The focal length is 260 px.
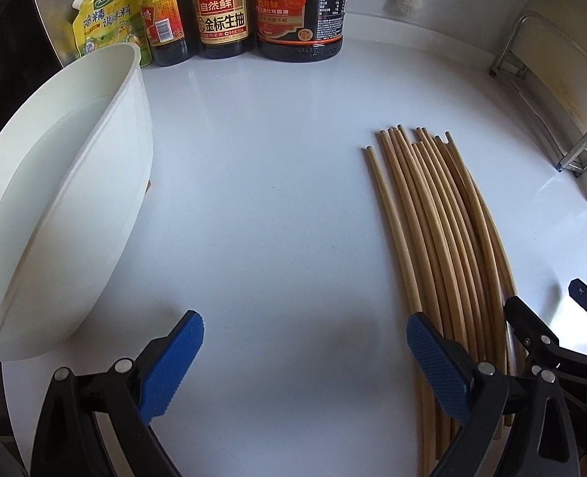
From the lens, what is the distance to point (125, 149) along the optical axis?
0.108 meters

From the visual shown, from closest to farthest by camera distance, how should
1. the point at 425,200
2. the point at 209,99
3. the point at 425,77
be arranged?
1. the point at 425,200
2. the point at 209,99
3. the point at 425,77

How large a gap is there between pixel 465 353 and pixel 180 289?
14.3 centimetres

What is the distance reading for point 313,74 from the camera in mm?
218

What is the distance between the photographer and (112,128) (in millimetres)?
90

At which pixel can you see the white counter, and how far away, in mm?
[273,212], 154 mm

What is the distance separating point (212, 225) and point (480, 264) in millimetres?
175

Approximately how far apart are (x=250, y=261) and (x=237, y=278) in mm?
12

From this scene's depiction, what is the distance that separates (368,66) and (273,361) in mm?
295

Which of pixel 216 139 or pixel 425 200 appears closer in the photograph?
pixel 425 200

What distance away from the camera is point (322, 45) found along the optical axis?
8.35 inches

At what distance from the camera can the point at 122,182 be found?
0.112 metres

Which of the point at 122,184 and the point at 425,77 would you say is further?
the point at 425,77

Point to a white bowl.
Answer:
(57, 195)

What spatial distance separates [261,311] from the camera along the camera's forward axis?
130 millimetres

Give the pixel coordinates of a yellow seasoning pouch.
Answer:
(102, 21)

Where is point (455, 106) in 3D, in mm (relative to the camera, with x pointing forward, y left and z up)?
(210, -176, 146)

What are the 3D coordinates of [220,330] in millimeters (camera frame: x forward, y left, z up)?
(126, 39, -48)

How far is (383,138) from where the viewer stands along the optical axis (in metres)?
0.177

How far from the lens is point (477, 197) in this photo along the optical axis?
0.153 m
